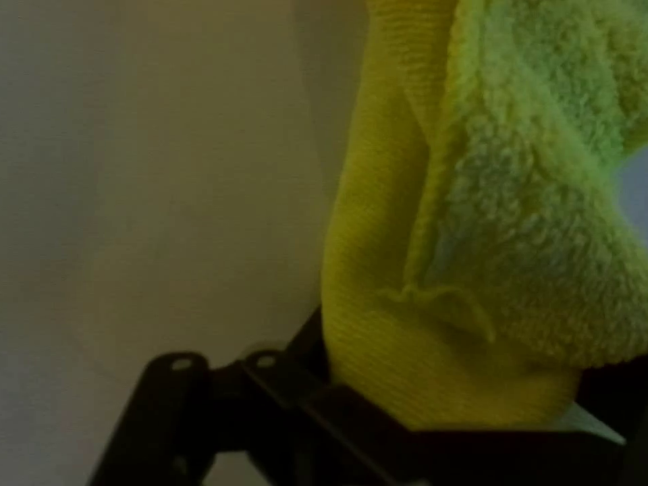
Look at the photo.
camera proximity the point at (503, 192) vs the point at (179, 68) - the point at (503, 192)
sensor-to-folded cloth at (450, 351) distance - 13cm
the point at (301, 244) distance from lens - 16cm
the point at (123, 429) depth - 9cm
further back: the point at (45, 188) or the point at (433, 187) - the point at (45, 188)
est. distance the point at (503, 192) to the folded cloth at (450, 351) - 5cm
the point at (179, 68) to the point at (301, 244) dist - 6cm
